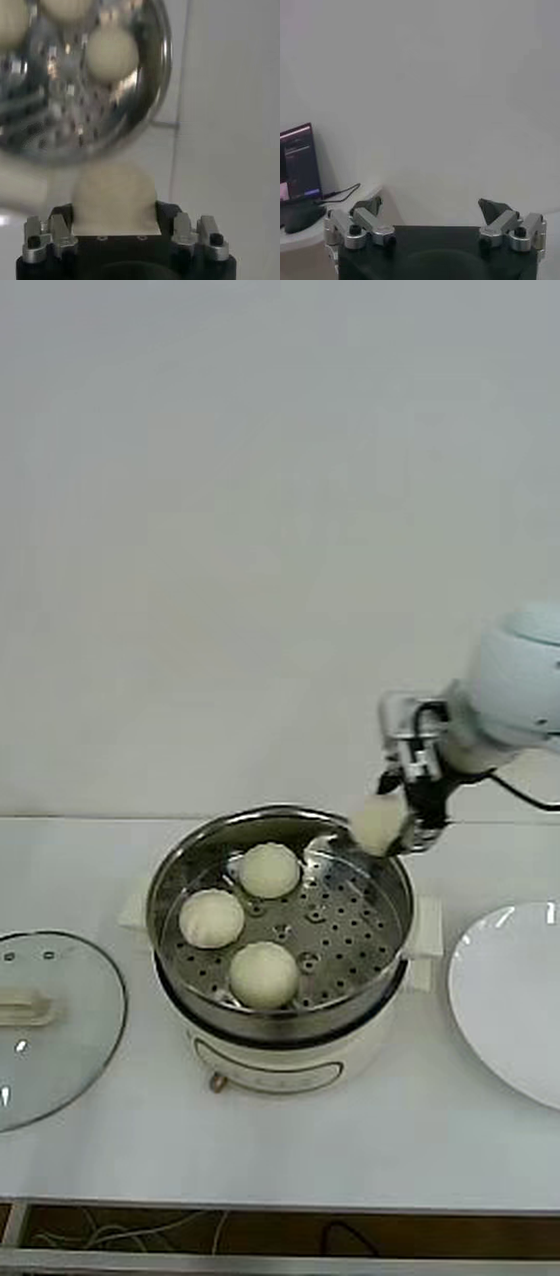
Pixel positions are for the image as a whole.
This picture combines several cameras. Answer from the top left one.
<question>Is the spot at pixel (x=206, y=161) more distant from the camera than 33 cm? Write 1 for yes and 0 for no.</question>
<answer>1</answer>
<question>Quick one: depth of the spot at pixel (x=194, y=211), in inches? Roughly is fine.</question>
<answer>24 in.</answer>
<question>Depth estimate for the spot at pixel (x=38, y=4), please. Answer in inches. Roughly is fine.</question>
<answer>13 in.</answer>
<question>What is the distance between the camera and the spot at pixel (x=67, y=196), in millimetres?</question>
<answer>487 mm.</answer>
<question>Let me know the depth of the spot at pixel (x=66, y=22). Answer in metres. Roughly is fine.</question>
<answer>0.35 m.</answer>
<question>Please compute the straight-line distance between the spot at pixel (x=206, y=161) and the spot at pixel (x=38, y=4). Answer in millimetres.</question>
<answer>438 mm.</answer>
